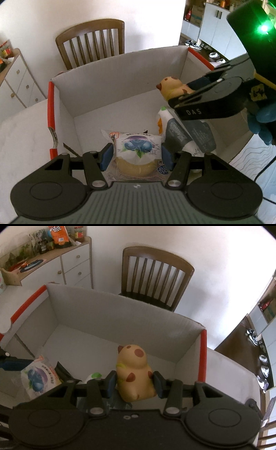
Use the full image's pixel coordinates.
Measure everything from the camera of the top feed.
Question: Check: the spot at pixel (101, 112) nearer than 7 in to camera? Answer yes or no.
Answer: No

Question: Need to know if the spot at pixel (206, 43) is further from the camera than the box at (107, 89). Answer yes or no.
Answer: Yes

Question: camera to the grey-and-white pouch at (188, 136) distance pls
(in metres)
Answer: 0.159

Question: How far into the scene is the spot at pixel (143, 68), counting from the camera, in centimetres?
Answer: 23.7

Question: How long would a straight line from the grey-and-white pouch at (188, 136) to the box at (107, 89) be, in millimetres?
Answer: 167

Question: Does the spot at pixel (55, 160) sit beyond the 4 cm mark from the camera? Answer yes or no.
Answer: Yes

